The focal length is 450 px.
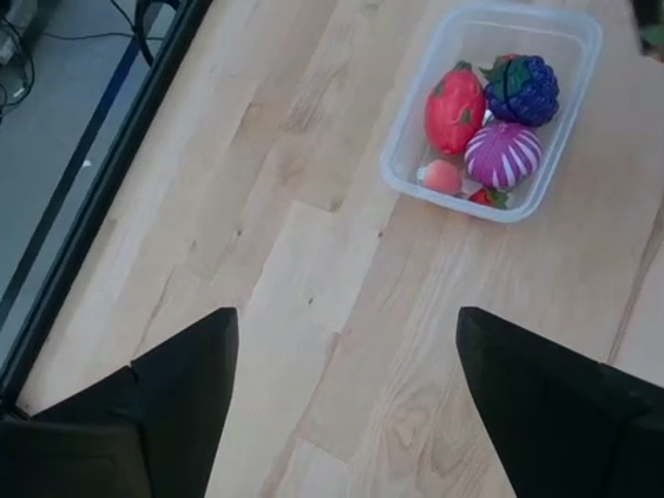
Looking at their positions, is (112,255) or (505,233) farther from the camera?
(112,255)

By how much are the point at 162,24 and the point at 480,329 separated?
1804mm

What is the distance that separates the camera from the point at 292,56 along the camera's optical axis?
18.38 inches

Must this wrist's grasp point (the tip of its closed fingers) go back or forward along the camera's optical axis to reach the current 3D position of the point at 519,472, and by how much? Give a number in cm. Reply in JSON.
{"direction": "back", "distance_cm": 2.7}

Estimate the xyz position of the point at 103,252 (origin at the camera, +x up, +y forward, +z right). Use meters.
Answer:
(-0.004, 0.471, -0.247)

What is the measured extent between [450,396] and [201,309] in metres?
0.235

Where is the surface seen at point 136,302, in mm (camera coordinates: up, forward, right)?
(-54, 443, -199)

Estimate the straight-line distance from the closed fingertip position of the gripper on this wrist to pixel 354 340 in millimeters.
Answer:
272

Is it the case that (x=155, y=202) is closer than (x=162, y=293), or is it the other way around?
(x=162, y=293)

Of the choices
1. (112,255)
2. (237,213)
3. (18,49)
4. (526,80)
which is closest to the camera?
(526,80)

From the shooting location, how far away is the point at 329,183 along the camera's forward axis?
0.419 metres

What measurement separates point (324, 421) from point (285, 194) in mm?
207

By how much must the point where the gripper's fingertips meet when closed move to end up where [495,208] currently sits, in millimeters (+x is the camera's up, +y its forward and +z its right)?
(49, 211, 110)

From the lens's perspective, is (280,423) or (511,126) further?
(280,423)

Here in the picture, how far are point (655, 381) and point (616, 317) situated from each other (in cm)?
4.7

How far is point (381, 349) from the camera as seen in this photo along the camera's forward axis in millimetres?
368

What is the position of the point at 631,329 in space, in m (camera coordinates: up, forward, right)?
(-0.058, 0.325, 0.212)

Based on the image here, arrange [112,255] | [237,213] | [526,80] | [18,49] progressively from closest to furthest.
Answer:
[526,80] → [237,213] → [112,255] → [18,49]

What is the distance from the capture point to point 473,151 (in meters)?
0.345

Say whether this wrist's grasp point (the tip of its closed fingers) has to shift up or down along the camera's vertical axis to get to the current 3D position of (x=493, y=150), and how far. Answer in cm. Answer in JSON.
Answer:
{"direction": "up", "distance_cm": 9.3}

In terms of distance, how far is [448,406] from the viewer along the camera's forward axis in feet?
1.127

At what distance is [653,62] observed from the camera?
1.205 ft

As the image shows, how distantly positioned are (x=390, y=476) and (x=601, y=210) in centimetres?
25.9

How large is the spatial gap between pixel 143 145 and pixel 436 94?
322 millimetres

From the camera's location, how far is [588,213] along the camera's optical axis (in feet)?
1.155

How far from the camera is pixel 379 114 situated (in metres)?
0.423

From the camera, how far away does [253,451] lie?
37.4 centimetres
